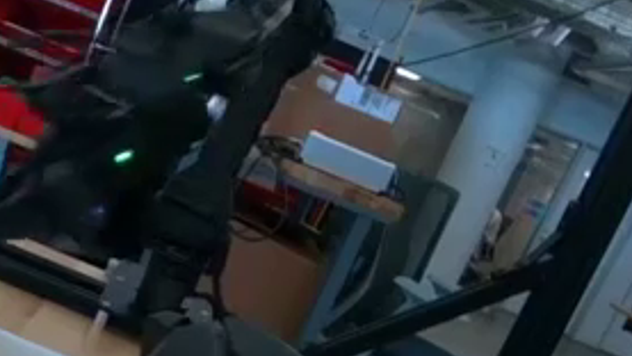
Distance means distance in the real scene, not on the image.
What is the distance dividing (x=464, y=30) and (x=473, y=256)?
4.929 feet

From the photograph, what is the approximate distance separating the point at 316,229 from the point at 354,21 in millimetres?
2657

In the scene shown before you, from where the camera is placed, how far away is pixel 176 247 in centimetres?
72.7

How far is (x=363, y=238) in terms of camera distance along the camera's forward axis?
266.9 cm

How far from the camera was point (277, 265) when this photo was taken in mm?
2585

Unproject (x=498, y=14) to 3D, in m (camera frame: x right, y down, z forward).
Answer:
(1.158, -1.067, 5.314)

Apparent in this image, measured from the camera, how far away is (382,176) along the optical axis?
104.78 inches

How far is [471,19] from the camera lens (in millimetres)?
5285

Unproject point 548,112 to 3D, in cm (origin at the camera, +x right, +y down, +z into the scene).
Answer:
(148.4, -41.5, 532.7)

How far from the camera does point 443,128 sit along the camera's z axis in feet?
17.190

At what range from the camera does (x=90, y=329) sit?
0.742m

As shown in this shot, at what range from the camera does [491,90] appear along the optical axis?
5284mm

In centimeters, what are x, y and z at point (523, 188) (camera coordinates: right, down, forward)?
(132.6, 8.0, 527.1)

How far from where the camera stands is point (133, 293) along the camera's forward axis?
29.93 inches
